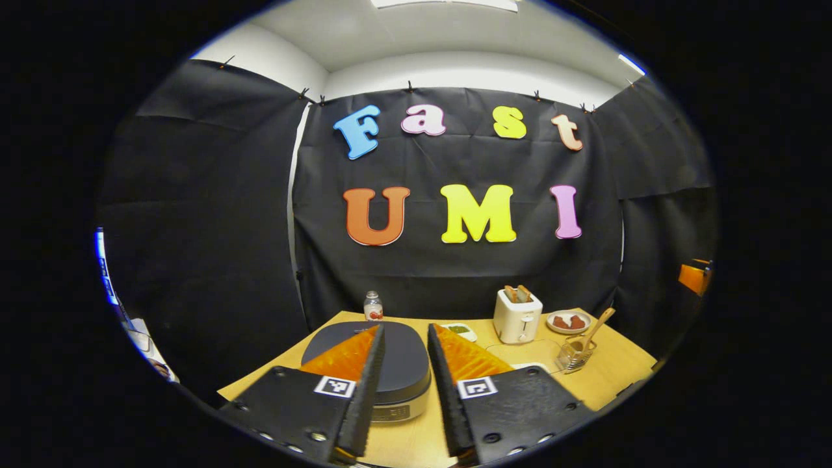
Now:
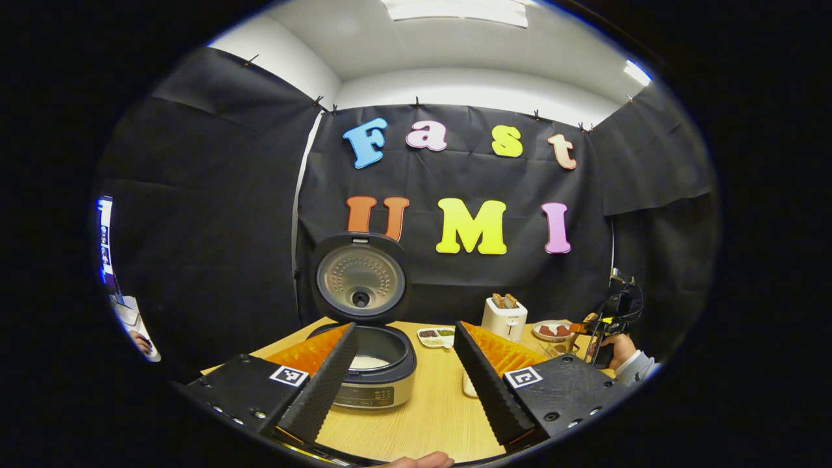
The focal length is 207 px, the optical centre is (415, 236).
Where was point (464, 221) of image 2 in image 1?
[469, 208]
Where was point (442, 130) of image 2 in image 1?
[440, 114]
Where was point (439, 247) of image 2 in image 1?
[445, 237]
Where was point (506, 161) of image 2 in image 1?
[510, 143]
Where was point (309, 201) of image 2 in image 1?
[304, 198]
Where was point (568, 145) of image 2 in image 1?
[572, 126]
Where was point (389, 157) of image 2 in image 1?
[385, 145]
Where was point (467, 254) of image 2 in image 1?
[475, 243]
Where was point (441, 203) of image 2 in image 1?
[443, 190]
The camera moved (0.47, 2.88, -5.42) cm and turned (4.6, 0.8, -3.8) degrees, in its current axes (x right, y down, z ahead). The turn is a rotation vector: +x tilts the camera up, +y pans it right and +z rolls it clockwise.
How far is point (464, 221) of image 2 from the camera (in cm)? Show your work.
In image 1: (469, 208)
Lens distortion: small
With the camera's turn undone = (469, 208) rotated by (-4.6, -0.8, 3.8) degrees = (467, 228)
Shift in y = 228 − 221 = 7 px, too small to triangulate
Depth ≈ 89.7 cm
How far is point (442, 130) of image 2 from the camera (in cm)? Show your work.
In image 1: (440, 114)
Lens distortion: too large to triangulate
Depth ≈ 94.5 cm
